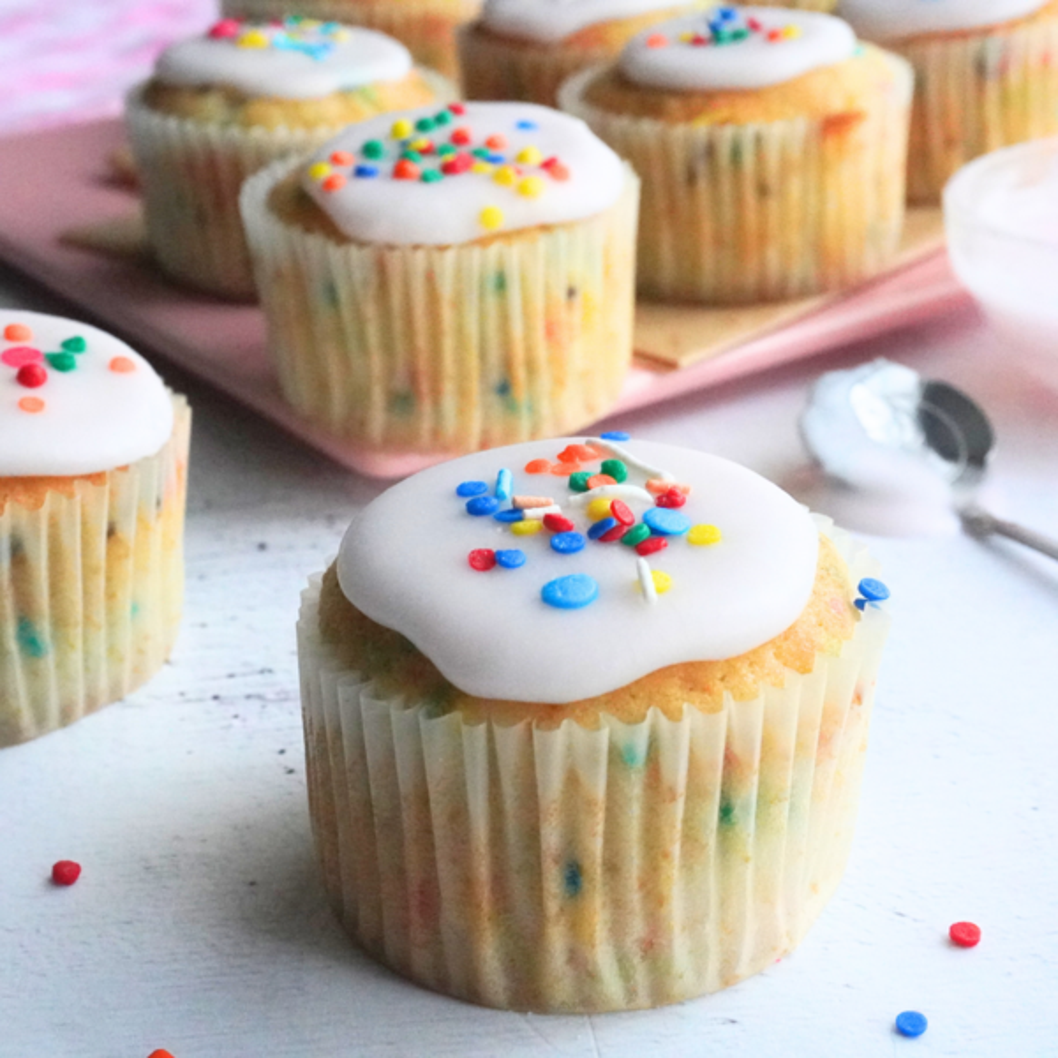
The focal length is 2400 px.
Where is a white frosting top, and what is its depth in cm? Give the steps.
Pixel: (625, 577)
Endpoints: (339, 577), (815, 559)
Size in pixels = √((815 - 339)² + (577 - 559)²) = 476 px
Physical size ≈ 5.4 cm
Distance = focal length · physical size / size in pixels = 2400 · 5.4 / 476 = 27.2 cm
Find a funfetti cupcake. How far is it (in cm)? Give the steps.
Pixel: (584, 722)
Endpoints: (335, 907), (843, 536)
Size in pixels = √((843 - 335)² + (907 - 536)²) = 629 px
Physical size ≈ 7.2 cm
Distance = focal length · physical size / size in pixels = 2400 · 7.2 / 629 = 27.5 cm
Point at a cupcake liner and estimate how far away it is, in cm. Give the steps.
Pixel: (584, 831)
Endpoints: (320, 847), (854, 815)
Size in pixels = √((854 - 320)² + (847 - 815)²) = 535 px
Physical size ≈ 6.1 cm
Distance = focal length · physical size / size in pixels = 2400 · 6.1 / 535 = 27.4 cm
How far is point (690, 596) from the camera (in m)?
0.269
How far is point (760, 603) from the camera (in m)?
0.270
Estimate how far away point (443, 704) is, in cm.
26.8
